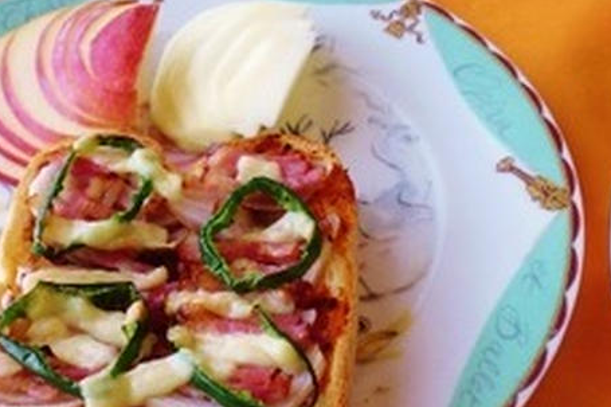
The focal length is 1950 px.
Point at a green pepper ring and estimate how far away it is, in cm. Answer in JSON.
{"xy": [98, 300], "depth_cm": 59.5}
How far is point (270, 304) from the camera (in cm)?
60.2
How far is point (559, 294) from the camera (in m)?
0.621
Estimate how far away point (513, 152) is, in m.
0.674
